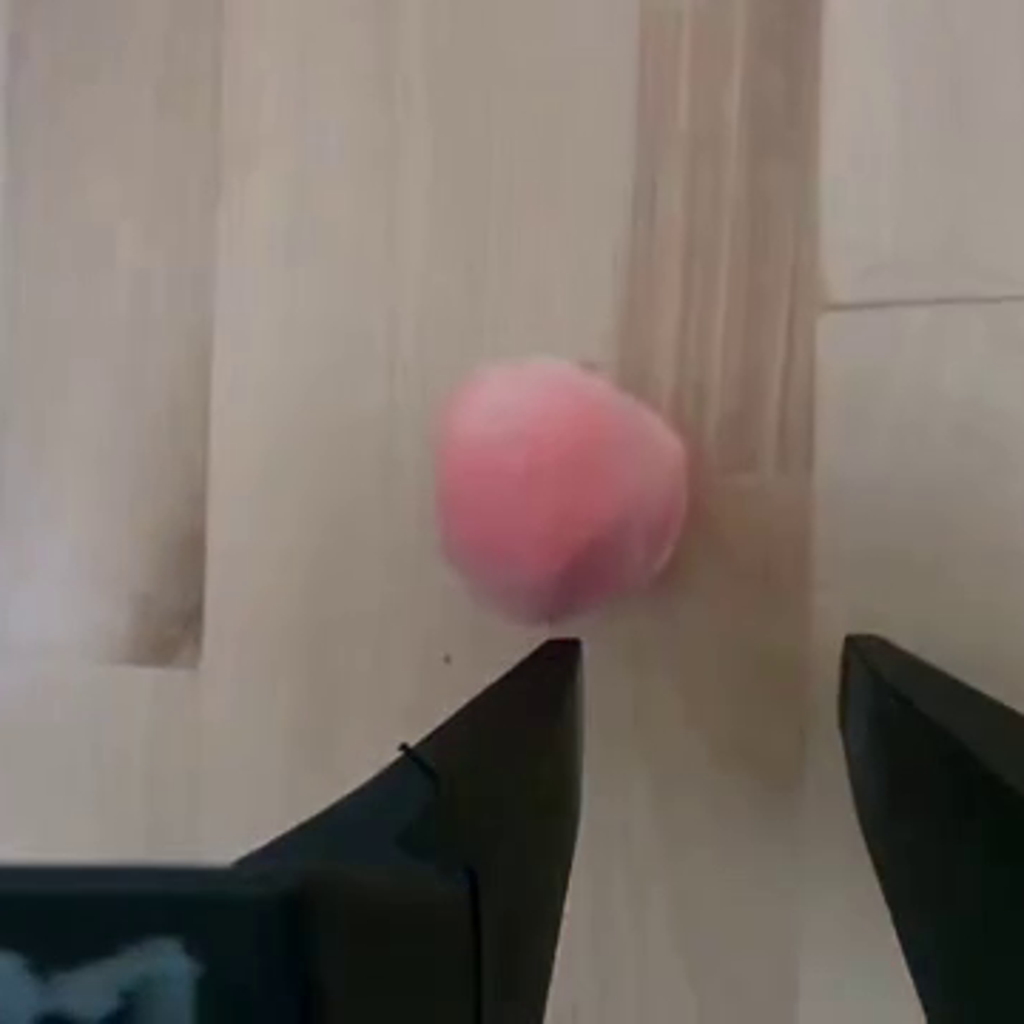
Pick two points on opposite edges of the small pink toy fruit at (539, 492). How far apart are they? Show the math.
True span ≈ 3.3 cm
Edges: (436, 492), (689, 492)
Span in pixels = 689 − 436 = 253 px
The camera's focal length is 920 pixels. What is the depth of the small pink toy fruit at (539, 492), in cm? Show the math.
Depth = focal length × true span ÷ span in pixels = 920 × 3.3 ÷ 253 = 12.0 cm
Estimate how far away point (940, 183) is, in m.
0.113
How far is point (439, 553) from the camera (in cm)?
13.4
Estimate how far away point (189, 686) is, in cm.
14.7
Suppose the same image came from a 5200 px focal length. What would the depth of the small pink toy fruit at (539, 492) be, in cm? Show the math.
Depth = focal length × true span ÷ span in pixels = 5200 × 3.3 ÷ 253 = 67.8 cm
